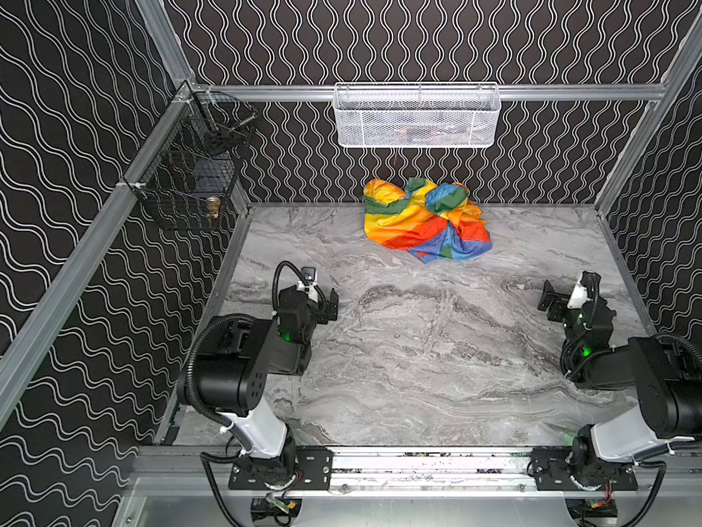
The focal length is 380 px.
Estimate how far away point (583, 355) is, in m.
0.728
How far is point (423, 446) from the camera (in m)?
0.791
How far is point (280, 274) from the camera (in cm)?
72.3
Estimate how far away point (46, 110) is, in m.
0.566
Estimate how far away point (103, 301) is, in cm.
68.3
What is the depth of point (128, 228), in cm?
74.8
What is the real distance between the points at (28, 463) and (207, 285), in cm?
54.8
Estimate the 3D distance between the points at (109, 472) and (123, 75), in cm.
75.1
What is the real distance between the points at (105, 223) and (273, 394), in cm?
48.1
